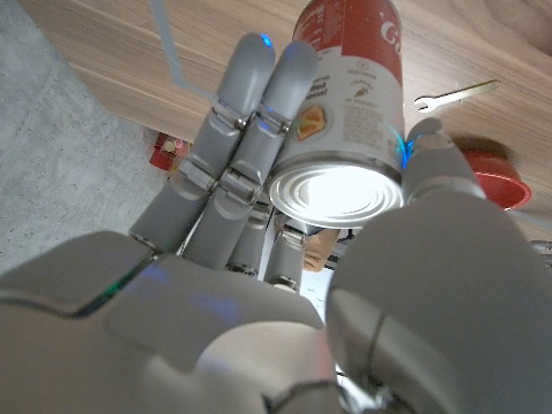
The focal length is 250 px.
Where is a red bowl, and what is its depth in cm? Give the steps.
Pixel: (506, 190)
Edges: (475, 150), (518, 206)
Size in pixels = √((518 − 475)² + (206 − 150)²) = 71 px
Real size ≈ 11.1 cm
Distance = focal length × real size / size in pixels = 250 × 11.1 / 71 = 39.1 cm
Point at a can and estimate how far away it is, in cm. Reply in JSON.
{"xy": [335, 173], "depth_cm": 9.8}
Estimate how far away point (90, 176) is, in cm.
66.7
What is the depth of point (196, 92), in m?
0.456
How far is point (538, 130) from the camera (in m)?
0.324
